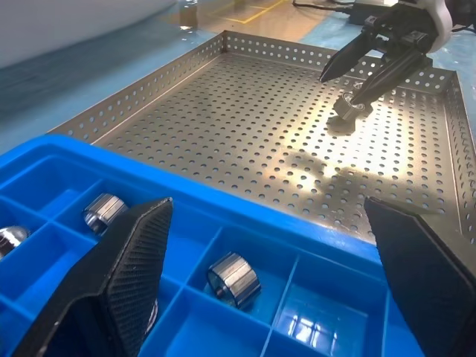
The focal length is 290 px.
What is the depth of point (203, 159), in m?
0.334
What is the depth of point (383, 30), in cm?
29.4
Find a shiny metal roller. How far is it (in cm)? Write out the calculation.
Position in the image: (232, 278)
Endpoints: (218, 261), (249, 302)
Span in pixels = √((249 − 218)² + (302 − 261)²) = 51 px
True span ≈ 3.3 cm
Distance = focal length × true span ÷ span in pixels = 290 × 3.3 ÷ 51 = 18.8 cm
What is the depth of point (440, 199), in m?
0.286
